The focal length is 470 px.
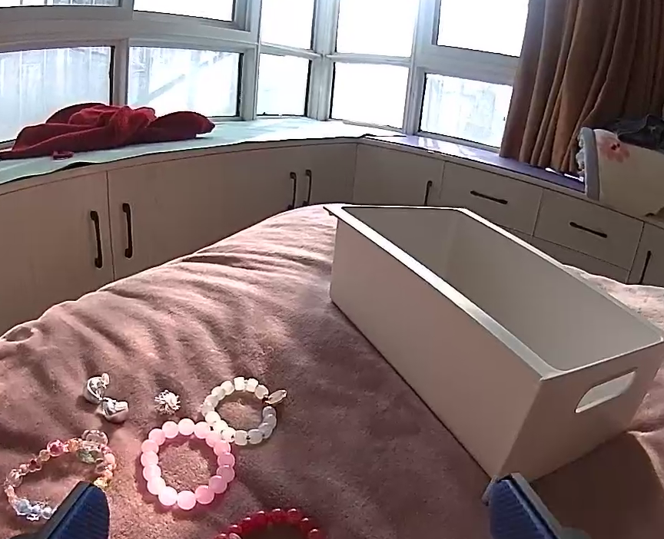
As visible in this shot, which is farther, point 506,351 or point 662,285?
point 662,285

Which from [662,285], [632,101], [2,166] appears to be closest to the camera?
[2,166]

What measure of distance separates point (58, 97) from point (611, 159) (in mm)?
1794

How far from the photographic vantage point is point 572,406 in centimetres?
25.9

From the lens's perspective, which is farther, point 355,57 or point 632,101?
point 355,57

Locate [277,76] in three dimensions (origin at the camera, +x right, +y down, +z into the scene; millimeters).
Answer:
(-257, -989, 2250)

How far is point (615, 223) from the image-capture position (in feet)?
4.302

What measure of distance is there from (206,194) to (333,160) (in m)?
0.589

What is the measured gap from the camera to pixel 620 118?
5.197ft

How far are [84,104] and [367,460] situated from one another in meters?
1.444

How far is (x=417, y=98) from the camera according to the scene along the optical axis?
7.232ft

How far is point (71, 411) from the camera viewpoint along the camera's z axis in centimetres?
30.6

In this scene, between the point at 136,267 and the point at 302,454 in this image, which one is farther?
the point at 136,267

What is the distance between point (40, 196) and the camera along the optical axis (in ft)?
2.643

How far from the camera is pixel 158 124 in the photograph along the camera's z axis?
4.100ft

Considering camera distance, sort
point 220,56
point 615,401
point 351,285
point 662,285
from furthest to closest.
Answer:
point 220,56
point 662,285
point 351,285
point 615,401

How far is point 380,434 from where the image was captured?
31.9 cm

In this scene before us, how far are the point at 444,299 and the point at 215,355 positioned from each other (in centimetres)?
20.4

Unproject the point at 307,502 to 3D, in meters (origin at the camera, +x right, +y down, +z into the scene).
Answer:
(-0.014, 0.140, 0.261)

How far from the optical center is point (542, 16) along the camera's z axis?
164.0 cm

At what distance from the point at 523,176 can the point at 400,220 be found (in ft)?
3.733

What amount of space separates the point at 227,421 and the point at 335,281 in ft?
0.663

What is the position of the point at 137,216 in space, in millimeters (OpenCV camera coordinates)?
(-445, -135, 1030)
